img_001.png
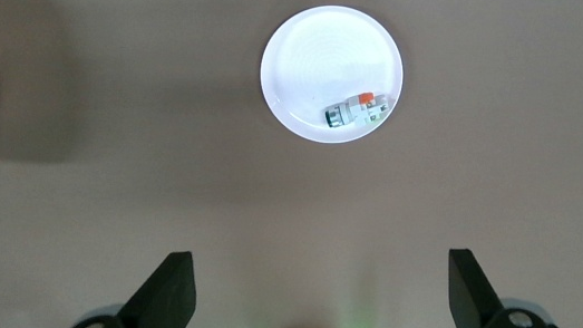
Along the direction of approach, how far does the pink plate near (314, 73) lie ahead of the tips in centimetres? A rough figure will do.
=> 42cm
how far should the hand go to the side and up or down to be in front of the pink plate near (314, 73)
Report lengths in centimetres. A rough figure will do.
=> left by 3cm / up by 5cm
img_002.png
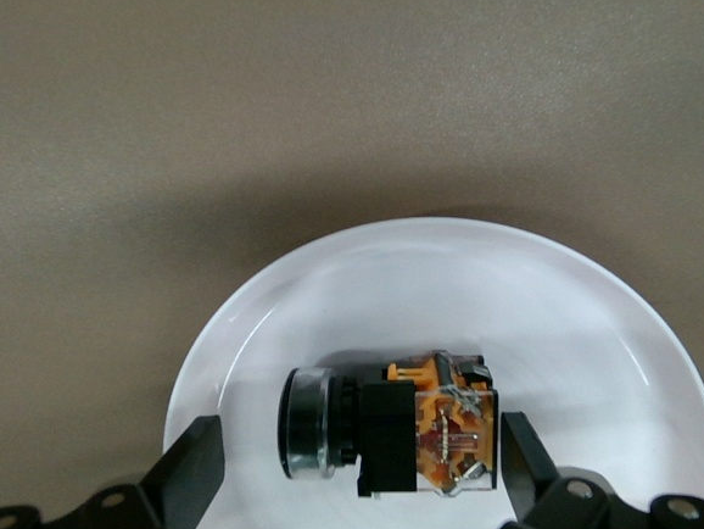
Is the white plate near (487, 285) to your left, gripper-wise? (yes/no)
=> no
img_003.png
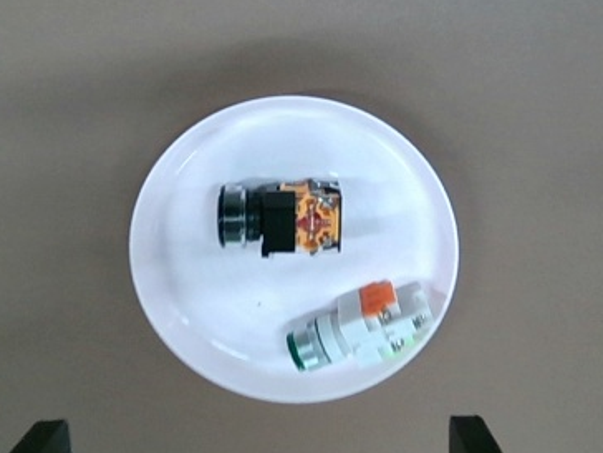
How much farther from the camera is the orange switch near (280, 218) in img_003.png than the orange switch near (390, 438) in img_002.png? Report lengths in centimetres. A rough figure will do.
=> 20cm
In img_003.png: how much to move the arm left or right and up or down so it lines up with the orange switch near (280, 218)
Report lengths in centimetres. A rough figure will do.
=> right by 0cm / up by 3cm
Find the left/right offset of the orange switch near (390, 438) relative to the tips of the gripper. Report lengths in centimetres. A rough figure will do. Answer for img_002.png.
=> right by 1cm
